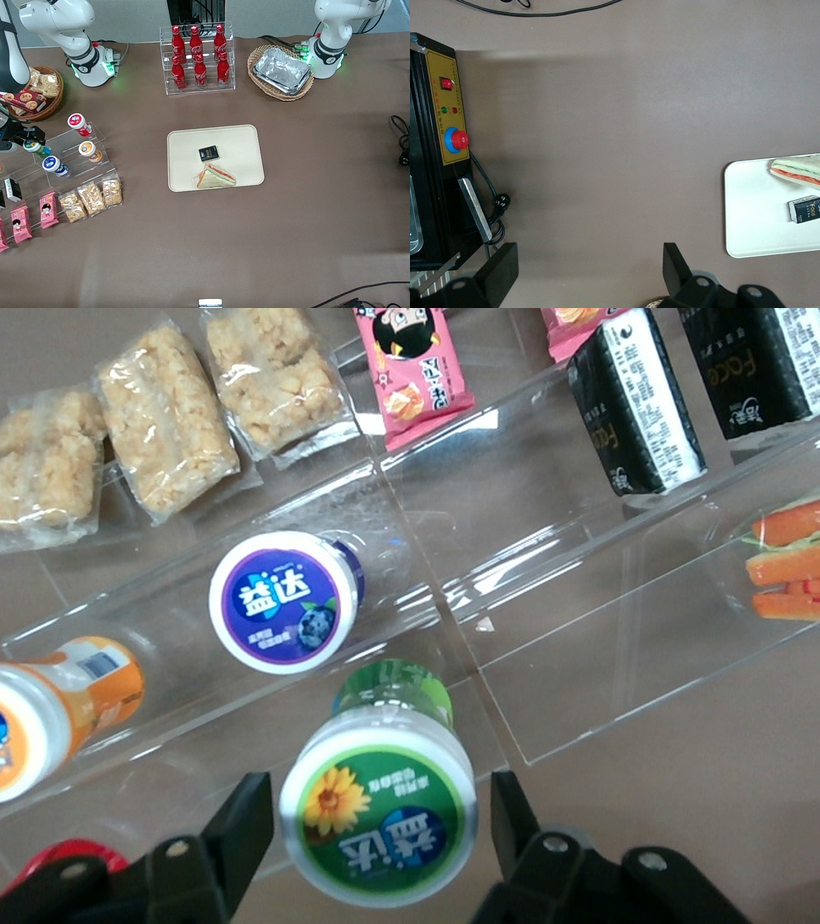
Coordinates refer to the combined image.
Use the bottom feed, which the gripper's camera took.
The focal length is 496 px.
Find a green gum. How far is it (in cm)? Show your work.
Position in the image: (378, 805)
Edge pixels: (308, 738), (473, 845)
Apparent size = sqrt((473 - 308)**2 + (845 - 738)**2) = 197 px
Actual size ~ 5.4 cm
Depth = focal length * actual size / apparent size = 496 * 5.4 / 197 = 13.6 cm
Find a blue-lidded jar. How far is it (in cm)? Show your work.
Position in the image: (286, 601)
Edge pixels: (247, 665), (317, 537)
Apparent size = sqrt((317 - 247)**2 + (665 - 537)**2) = 146 px
Actual size ~ 5.6 cm
Depth = focal length * actual size / apparent size = 496 * 5.6 / 146 = 19.0 cm
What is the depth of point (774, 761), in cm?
37.8
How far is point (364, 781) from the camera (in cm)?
13.0
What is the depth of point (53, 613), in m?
0.36
